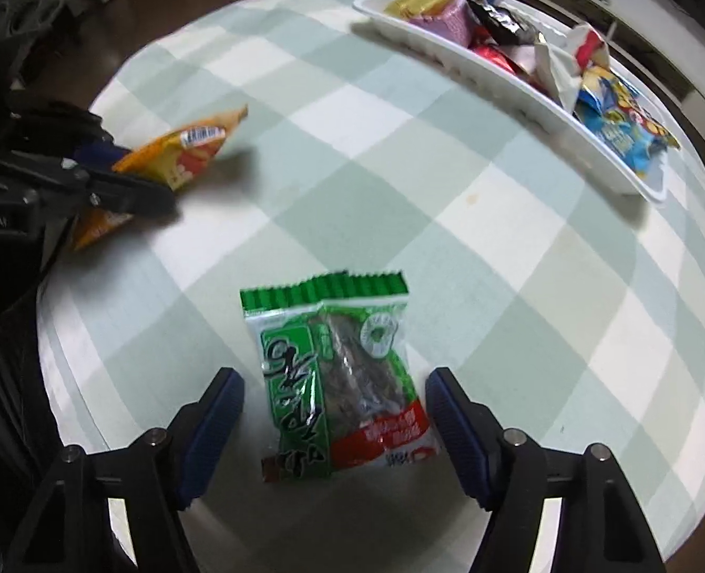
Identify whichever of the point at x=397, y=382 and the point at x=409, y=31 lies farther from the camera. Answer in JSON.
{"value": "point at x=409, y=31"}

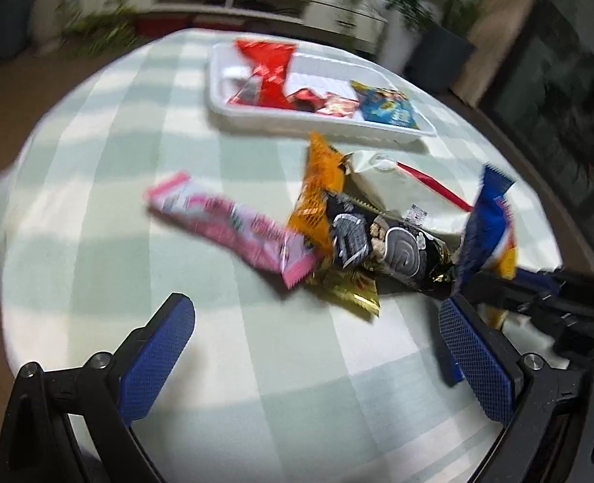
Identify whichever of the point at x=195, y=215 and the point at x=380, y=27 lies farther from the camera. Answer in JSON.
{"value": "point at x=380, y=27"}

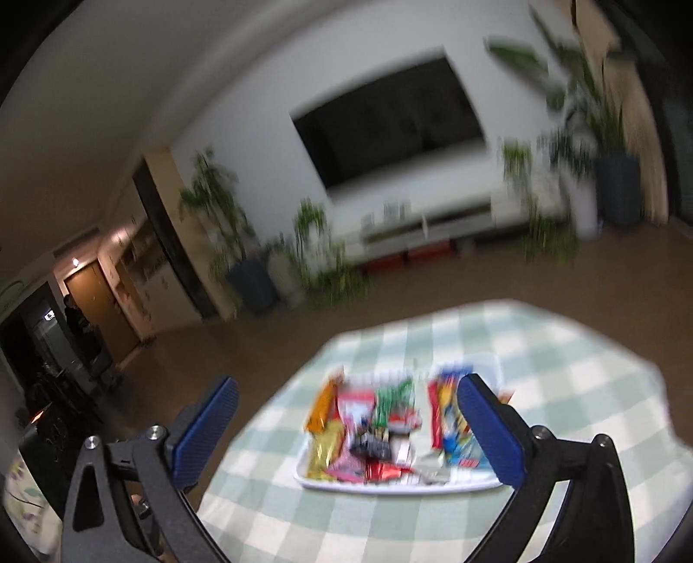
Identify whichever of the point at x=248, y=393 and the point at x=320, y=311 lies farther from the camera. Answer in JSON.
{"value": "point at x=320, y=311"}

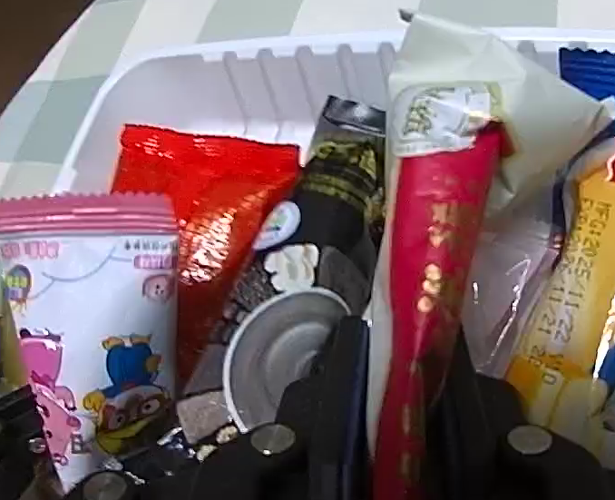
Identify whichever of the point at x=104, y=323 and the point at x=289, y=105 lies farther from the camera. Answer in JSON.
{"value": "point at x=289, y=105"}

